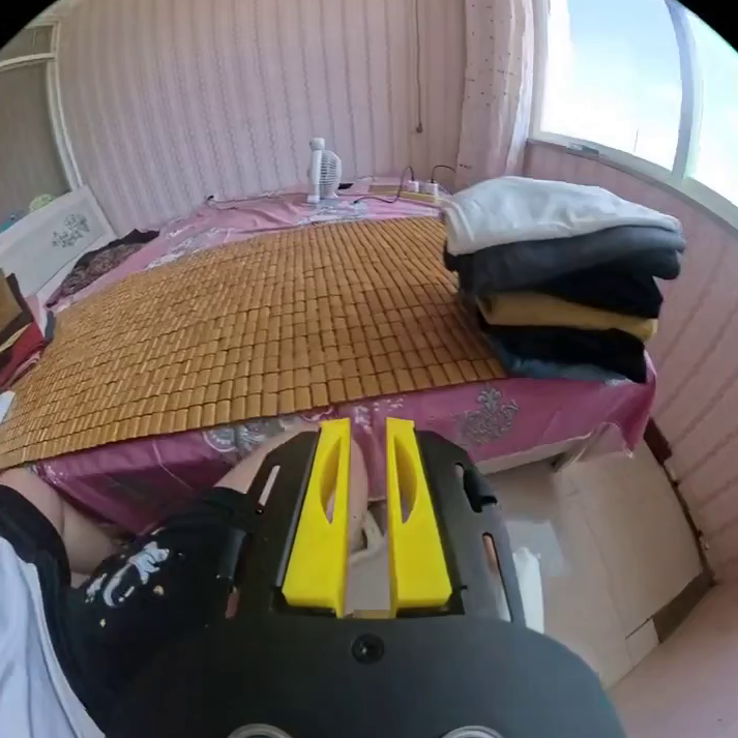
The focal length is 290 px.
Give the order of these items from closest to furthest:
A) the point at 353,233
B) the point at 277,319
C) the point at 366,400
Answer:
the point at 366,400, the point at 277,319, the point at 353,233

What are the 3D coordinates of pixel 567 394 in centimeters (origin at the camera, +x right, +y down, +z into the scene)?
(44.5, 4.2, 55.9)

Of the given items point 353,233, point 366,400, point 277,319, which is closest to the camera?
point 366,400

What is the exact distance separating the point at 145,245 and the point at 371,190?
60.64 inches

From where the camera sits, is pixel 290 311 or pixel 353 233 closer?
pixel 290 311

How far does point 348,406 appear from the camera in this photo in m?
0.509

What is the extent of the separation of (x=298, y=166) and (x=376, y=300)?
208.4 cm

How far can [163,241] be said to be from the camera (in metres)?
1.528

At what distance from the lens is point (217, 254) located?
44.47 inches

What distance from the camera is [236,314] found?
75.5cm

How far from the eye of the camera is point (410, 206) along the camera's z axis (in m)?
1.447

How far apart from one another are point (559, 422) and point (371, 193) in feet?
5.688

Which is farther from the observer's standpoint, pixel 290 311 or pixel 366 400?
pixel 290 311

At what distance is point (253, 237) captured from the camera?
48.13 inches

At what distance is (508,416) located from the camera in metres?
0.576

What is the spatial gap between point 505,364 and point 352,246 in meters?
0.731

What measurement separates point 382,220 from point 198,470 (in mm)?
1222

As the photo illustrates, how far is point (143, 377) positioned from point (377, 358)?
0.584 metres

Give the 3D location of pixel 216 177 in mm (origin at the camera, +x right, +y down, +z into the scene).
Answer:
(-1236, -1645, 1978)

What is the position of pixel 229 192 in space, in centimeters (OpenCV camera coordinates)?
(-115.4, -153.7, 208.5)

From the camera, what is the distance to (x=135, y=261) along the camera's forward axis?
4.395 ft

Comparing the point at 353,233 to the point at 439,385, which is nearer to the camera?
the point at 439,385

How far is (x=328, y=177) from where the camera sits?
1539mm
